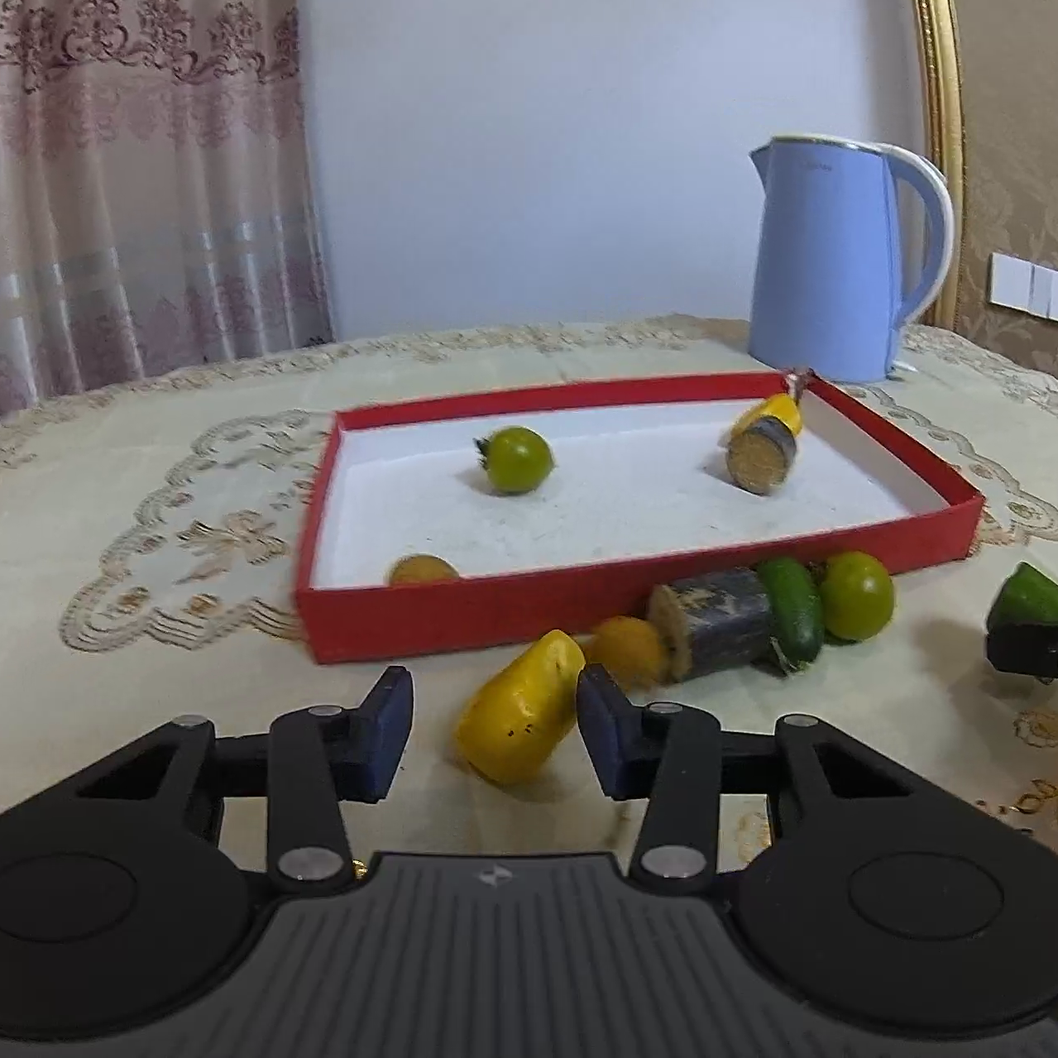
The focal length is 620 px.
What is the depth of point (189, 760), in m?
0.078
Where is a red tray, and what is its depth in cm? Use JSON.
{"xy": [354, 623], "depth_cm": 21.1}
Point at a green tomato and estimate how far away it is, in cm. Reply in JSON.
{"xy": [514, 455], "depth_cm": 30.6}
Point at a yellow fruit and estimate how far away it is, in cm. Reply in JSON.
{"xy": [519, 715], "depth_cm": 14.8}
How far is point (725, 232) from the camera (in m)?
1.109
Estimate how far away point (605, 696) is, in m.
0.116
